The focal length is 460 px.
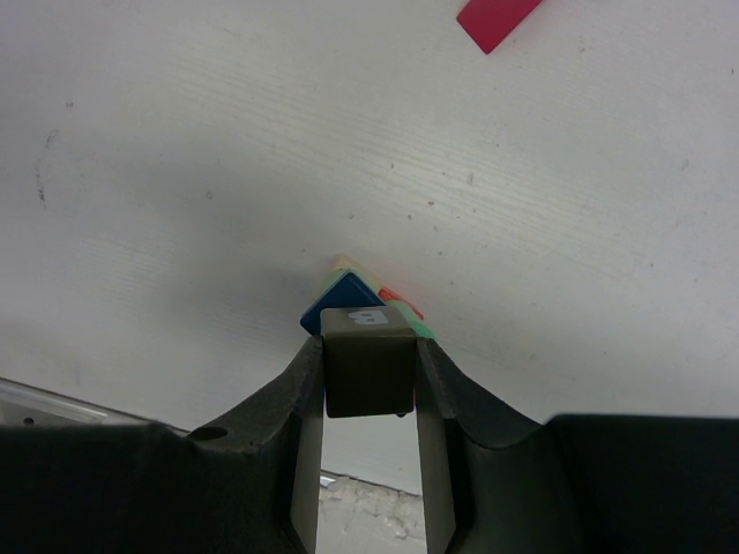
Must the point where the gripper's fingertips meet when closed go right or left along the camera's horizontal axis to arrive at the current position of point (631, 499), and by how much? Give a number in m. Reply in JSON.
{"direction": "right", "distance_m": 0.020}

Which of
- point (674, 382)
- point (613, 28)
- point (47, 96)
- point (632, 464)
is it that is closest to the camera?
point (632, 464)

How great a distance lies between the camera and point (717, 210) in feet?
0.974

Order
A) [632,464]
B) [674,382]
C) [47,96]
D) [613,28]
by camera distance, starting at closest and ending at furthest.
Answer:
1. [632,464]
2. [47,96]
3. [613,28]
4. [674,382]

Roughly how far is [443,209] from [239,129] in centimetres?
13.1

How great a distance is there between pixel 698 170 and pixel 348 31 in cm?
23.9

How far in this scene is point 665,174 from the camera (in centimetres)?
29.1

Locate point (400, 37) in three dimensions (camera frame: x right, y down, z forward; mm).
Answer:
(13, -146, 267)

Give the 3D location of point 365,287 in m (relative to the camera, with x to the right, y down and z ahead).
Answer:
(-0.005, 0.001, 0.182)

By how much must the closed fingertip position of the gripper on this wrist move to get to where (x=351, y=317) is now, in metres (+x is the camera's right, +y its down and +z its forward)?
(-0.008, -0.006, 0.008)

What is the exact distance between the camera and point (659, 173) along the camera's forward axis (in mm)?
291

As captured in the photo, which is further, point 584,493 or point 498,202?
point 498,202

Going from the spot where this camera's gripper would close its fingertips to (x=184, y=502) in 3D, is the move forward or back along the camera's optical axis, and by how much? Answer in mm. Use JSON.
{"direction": "back", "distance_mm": 102}

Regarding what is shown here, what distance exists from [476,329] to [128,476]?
0.269m

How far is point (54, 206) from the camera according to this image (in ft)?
0.858

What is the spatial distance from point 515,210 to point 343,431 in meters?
0.179

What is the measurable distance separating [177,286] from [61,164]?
9.5 cm

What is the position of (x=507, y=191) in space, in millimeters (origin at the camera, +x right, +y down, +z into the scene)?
(81, -58, 284)

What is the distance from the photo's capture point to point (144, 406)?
0.281 meters

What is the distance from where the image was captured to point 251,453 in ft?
0.202

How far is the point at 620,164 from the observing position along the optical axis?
28.8 centimetres

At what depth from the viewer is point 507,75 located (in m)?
0.275

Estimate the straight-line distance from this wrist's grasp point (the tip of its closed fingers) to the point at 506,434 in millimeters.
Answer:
81

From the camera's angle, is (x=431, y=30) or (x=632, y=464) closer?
(x=632, y=464)

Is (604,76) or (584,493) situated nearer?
(584,493)

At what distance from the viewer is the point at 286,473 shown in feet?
0.270

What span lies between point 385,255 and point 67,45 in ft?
0.706
